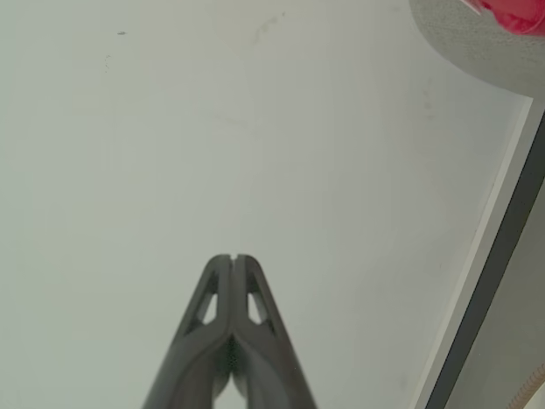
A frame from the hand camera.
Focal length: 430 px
Q1. When you look at this photo, can you tell me which of the two, the surface at <531, 47> or the surface at <447, 171>, is positioned farther away from the camera that took it? Tell me briefly.
A1. The surface at <447, 171>.

Q2. Tell me the distance from the camera to the surface at <506, 66>. Tell me briefly.
A2. 0.310 m.

Q3. Camera-to-surface at <365, 105> range? Answer in a sentence.
A3. It's 0.568 m away.

Q4. The surface at <485, 378> or the surface at <280, 194>, which one's closer? Tell me briefly.
A4. The surface at <280, 194>.

Q5. What is the distance between the camera and the surface at <465, 196>? Answer in a sentence.
A5. The surface at <465, 196> sits about 0.632 m away.

Q6. Any idea how far the surface at <280, 194> is from the surface at <365, 105>? Tell me briefly.
A6. Somewhere around 0.158 m.

